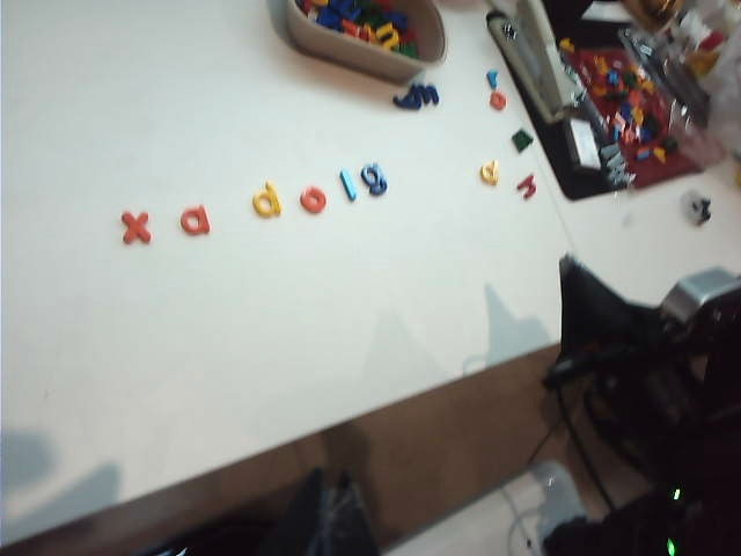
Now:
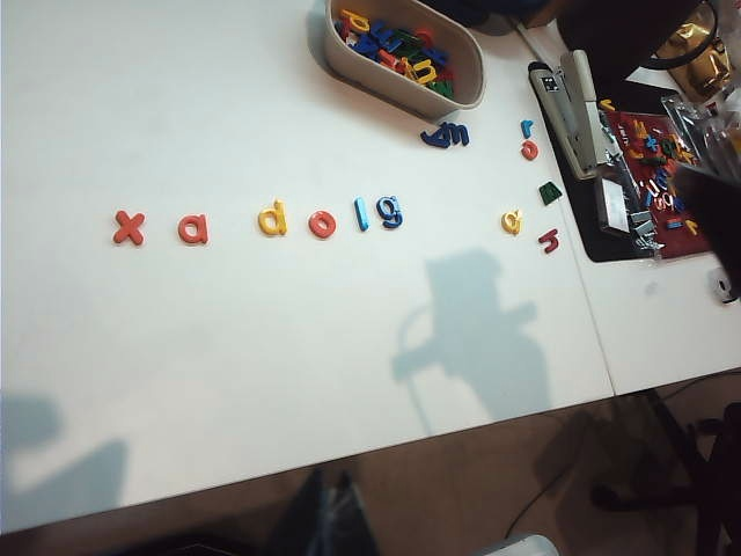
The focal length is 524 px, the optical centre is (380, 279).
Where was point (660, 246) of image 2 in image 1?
[632, 176]
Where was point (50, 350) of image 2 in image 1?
[82, 351]
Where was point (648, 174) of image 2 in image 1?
[613, 108]
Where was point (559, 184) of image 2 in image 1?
[530, 130]
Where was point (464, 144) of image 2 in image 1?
[435, 103]
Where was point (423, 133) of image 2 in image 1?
[394, 98]
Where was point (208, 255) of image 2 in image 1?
[211, 244]
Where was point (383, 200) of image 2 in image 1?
[367, 169]
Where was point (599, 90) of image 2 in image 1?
[556, 32]
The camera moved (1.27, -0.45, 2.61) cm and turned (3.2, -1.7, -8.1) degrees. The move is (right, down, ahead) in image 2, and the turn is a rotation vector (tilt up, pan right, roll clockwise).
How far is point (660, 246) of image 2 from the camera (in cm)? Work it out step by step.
Match in image 1: (632, 176)
Lens distortion: small
With the camera's turn undone = (632, 176) rotated by (-3.2, 1.7, 8.1) degrees = (660, 242)
Parallax in y = 242 - 246 = -4 px, too small to triangulate
Depth ≈ 72.4 cm
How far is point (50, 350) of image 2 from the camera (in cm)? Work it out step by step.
Match in image 1: (82, 351)
Lens distortion: small
With the camera's turn undone = (82, 351) rotated by (-3.2, 1.7, 8.1) degrees = (91, 338)
Parallax in x = 91 - 50 = 41 px
Pixels from centre = 91 - 380 = -289 px
Depth = (focal length × move right - pixels from centre × move ahead) / parallax = (524 × 1.27 - (-289) × 2.61) / 41 = (665.48 - (-754.29)) / 41 = 1419.77 / 41 = 34.6 cm
